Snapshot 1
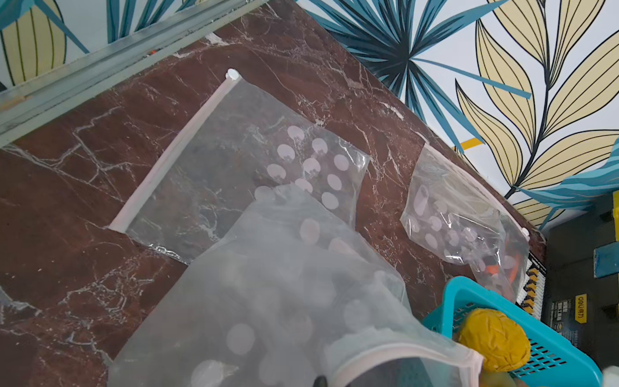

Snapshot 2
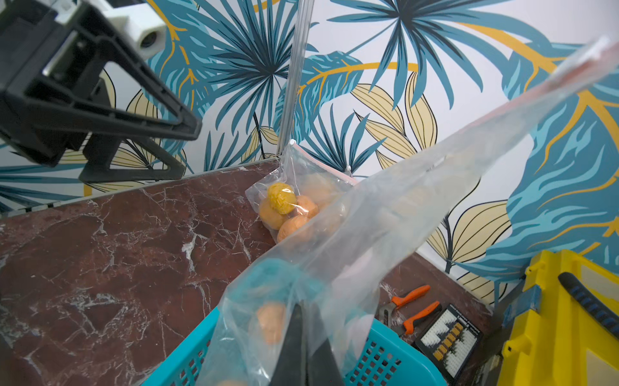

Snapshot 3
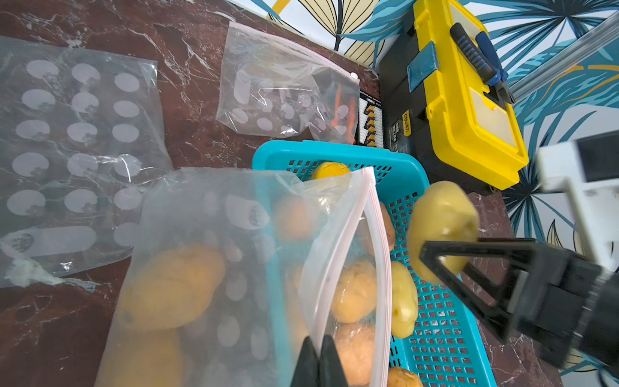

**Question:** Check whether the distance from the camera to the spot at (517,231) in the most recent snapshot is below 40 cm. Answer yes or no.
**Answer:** no

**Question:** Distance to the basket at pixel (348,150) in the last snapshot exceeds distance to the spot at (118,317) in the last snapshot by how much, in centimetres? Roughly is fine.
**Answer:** approx. 8 cm

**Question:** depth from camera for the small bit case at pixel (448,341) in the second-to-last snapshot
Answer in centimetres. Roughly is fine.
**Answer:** approx. 37 cm

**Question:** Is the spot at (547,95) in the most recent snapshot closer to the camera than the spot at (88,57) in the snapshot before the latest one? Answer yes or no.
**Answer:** no

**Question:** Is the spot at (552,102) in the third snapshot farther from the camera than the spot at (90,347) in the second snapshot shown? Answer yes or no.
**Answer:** yes

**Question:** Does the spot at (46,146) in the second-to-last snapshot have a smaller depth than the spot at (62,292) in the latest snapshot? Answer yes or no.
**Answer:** yes

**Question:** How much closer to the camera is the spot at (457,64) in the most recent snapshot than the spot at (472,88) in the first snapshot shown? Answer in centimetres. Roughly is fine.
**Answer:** 16 cm

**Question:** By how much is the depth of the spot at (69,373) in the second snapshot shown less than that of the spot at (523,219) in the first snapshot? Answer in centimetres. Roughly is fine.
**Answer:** 34 cm

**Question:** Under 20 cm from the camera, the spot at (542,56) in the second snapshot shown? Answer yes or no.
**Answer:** no

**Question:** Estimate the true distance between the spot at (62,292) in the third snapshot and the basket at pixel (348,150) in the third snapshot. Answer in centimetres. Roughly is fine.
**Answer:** approx. 32 cm

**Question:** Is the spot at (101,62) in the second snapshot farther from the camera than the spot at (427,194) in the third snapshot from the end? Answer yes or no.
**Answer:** no

